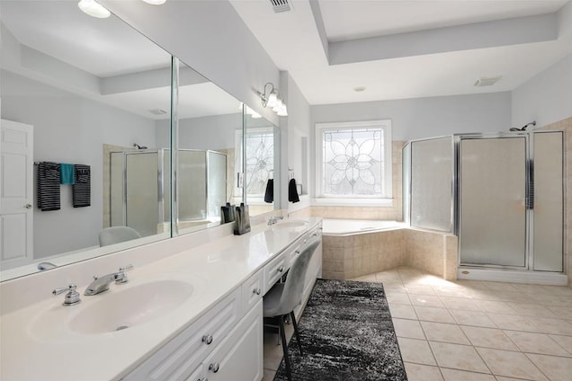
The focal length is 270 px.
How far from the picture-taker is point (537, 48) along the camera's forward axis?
2.80 metres

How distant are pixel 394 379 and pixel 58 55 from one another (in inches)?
89.0

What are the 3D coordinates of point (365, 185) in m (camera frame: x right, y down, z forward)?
(1.33, -0.08, 4.55)

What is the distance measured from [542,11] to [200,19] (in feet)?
10.5

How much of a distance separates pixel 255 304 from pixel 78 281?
0.72 metres

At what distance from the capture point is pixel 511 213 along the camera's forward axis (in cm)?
330

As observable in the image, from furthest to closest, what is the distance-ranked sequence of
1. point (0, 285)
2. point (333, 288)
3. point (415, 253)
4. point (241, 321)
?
1. point (415, 253)
2. point (333, 288)
3. point (241, 321)
4. point (0, 285)

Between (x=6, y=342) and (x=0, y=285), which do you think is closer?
(x=6, y=342)

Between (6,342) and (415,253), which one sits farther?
(415,253)

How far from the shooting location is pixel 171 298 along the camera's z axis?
106cm

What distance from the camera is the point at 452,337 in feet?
6.78

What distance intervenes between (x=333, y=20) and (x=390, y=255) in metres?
2.95

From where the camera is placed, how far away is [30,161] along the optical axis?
0.88m

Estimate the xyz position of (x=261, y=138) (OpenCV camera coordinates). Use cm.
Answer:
(-25, -53, 278)

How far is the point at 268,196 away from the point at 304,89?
191 cm

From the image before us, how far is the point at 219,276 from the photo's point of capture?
1.15m

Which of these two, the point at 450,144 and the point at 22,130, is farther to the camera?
the point at 450,144

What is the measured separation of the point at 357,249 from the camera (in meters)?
3.41

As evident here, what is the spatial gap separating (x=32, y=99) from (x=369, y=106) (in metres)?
4.40

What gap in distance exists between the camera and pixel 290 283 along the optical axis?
5.08 ft

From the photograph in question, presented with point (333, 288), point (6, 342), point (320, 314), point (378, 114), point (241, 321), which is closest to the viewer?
point (6, 342)

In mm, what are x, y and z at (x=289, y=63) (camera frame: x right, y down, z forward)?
(36, -1452, 3118)

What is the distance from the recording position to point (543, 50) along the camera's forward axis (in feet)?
9.37
